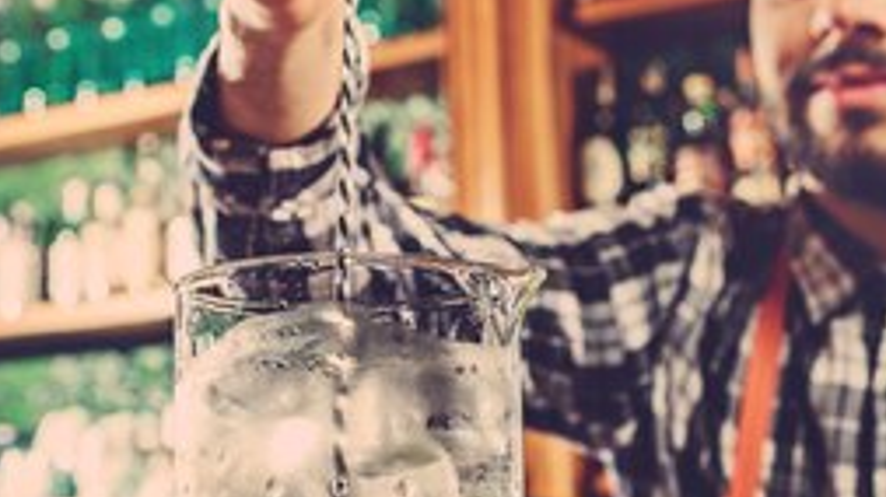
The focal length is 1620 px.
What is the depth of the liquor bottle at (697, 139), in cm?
259.0
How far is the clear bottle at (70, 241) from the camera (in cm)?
327.9
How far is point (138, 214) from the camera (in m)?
3.191
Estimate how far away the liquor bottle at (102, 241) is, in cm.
322.3
